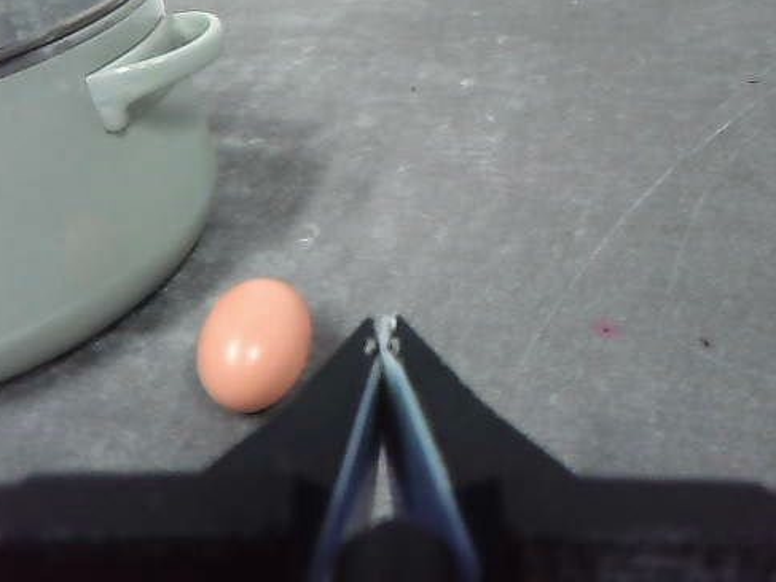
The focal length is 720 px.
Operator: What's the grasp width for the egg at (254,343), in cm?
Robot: Probably around 4.4 centimeters.
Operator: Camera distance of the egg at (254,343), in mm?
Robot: Estimated at 268 millimeters.
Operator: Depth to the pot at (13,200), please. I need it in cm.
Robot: It's about 26.5 centimeters away.
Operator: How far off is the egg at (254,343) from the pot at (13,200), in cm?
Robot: They're about 10.2 centimeters apart.
